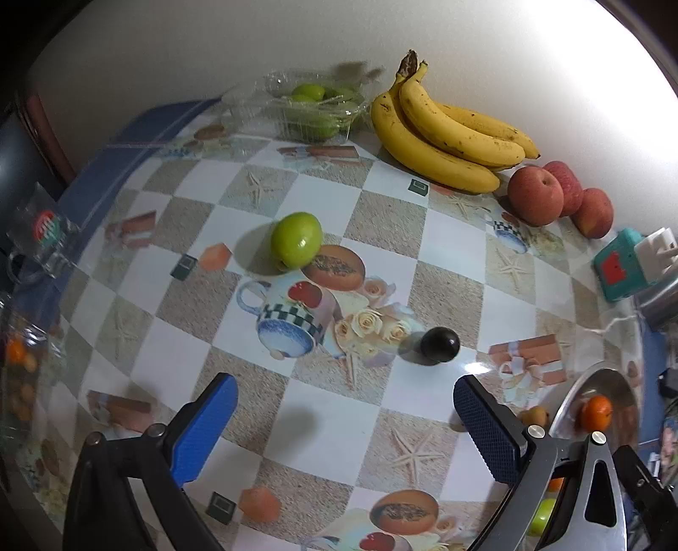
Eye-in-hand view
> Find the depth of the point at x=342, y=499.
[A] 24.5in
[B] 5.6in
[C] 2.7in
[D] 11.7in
B
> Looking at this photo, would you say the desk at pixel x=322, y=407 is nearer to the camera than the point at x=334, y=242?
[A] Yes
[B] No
A
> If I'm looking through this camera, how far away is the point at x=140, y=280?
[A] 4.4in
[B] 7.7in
B
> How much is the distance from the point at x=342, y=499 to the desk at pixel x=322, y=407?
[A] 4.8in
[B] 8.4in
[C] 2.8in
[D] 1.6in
C
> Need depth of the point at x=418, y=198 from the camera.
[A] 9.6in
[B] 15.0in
A
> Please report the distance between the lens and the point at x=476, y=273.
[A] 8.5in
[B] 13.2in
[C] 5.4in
A
